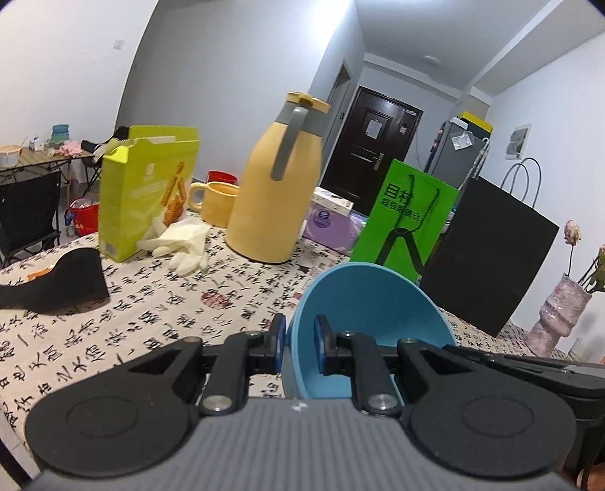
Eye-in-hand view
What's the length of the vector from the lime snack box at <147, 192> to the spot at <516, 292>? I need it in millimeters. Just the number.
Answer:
813
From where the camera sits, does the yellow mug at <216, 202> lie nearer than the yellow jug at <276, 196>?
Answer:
no
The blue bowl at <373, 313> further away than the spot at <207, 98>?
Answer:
no
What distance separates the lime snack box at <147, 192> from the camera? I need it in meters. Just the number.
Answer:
0.380
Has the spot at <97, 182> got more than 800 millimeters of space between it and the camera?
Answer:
yes
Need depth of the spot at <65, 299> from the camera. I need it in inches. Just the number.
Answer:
9.9
